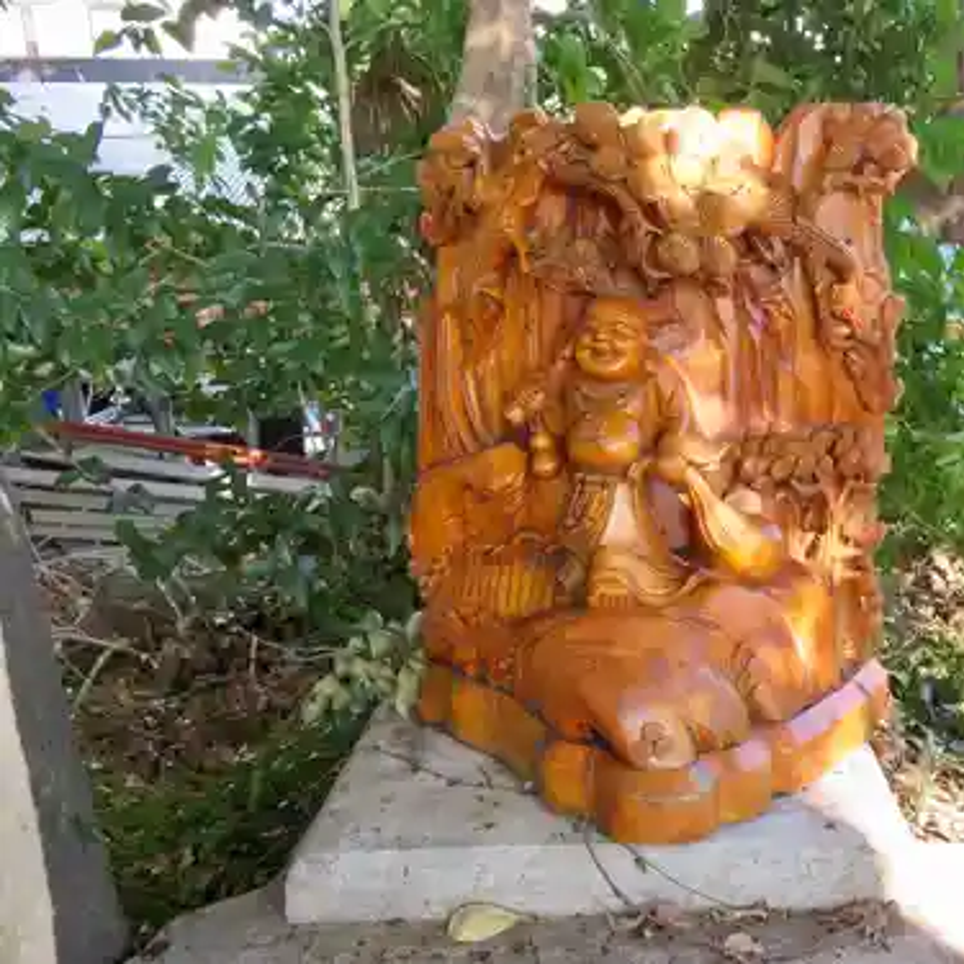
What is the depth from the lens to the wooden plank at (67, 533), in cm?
454.3
